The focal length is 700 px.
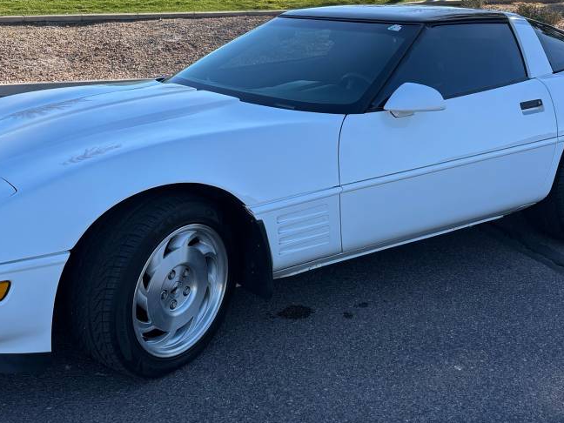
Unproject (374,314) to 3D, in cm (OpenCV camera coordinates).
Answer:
(43, 47, 332)

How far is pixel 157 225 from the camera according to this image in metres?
2.54

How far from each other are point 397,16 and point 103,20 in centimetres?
1003

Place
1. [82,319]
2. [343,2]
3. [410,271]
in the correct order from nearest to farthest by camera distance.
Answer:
[82,319]
[410,271]
[343,2]

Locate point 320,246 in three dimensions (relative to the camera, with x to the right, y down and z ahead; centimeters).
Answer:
(16, 15, 303)

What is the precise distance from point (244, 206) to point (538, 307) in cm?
157

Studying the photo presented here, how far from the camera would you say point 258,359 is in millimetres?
2932

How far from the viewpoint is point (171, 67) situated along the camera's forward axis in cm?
1066

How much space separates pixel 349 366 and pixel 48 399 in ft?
3.82

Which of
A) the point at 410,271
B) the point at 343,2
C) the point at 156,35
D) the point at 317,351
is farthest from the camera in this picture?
the point at 343,2

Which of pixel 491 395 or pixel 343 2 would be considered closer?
pixel 491 395

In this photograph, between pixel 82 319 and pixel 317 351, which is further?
pixel 317 351

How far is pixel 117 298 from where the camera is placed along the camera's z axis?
247 cm

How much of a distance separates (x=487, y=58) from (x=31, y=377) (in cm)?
270

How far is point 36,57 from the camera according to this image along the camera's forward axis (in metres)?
10.7

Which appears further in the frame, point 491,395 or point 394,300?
point 394,300

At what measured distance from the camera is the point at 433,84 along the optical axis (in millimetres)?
3411

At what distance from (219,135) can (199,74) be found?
1139 millimetres

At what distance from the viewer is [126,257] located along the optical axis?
8.11 feet

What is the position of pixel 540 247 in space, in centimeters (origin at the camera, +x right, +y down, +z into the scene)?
(150, 20, 414)

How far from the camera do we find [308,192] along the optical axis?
9.64ft

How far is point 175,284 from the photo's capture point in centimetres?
275

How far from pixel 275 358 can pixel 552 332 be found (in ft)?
4.08
